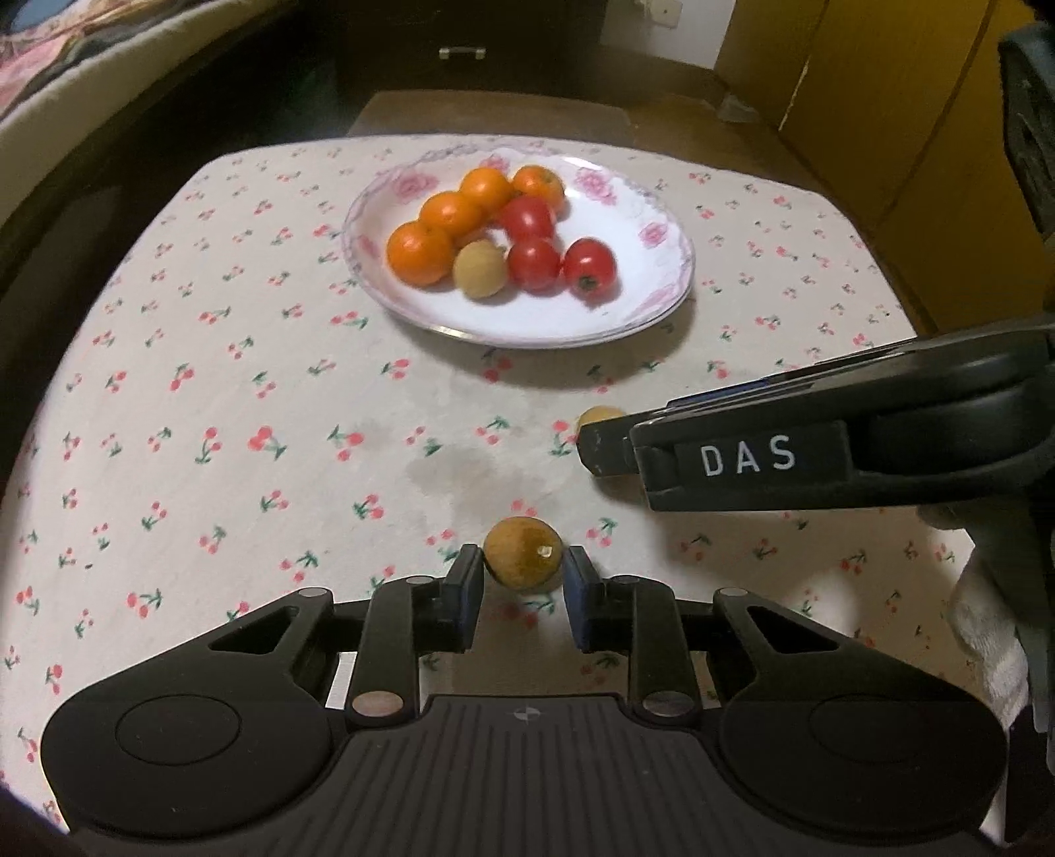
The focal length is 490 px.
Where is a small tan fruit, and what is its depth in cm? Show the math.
Pixel: (521, 548)
Endpoints: (495, 525), (548, 578)
Apparent span = √((548 - 495)² + (578 - 525)²) = 75 px
True span ≈ 2.4 cm
Depth = focal length × true span / apparent span = 490 × 2.4 / 75 = 15.7 cm
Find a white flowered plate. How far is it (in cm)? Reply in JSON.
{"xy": [610, 209], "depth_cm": 28.7}
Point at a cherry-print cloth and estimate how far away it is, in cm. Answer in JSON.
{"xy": [239, 436], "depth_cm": 19.6}
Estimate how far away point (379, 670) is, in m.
0.069
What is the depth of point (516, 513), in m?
0.197
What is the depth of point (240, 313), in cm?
23.0
